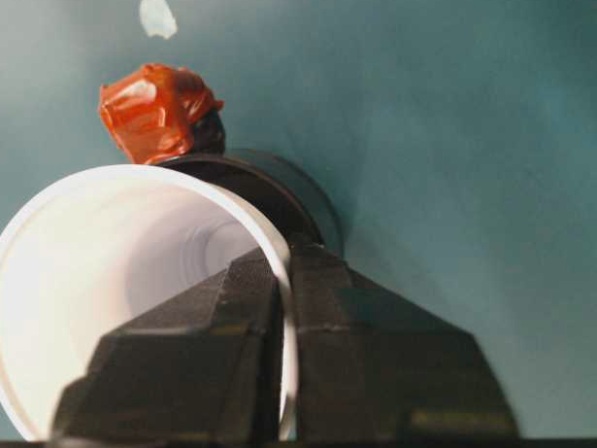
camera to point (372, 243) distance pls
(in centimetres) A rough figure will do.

23cm

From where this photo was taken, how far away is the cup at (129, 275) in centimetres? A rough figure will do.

16cm

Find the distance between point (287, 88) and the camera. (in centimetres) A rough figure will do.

22cm

